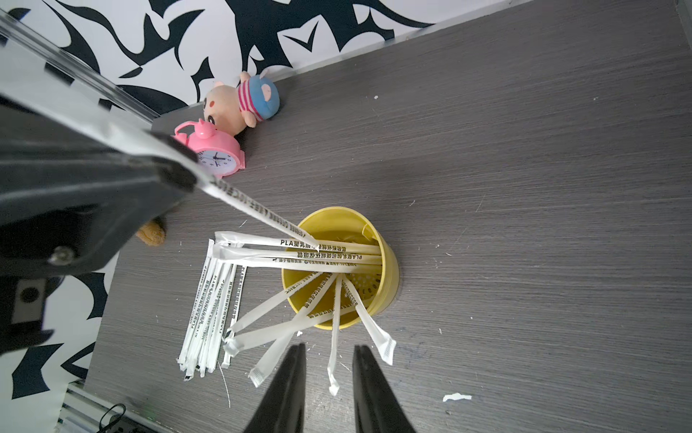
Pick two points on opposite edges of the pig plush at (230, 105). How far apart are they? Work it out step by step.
Actual span ≈ 16.1 cm
Edges: (204, 117), (275, 87)
Span in the image = √((275 − 204)² + (117 − 87)²) = 77 px
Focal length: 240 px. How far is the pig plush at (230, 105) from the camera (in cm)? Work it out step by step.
Distance from the camera = focal length × actual span / span in the image = 240 × 16.1 / 77 = 50.2 cm
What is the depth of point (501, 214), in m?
0.333
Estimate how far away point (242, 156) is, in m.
0.541
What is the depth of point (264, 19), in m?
0.483
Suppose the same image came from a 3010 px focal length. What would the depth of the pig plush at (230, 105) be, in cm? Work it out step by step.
Distance from the camera = focal length × actual span / span in the image = 3010 × 16.1 / 77 = 629.4 cm
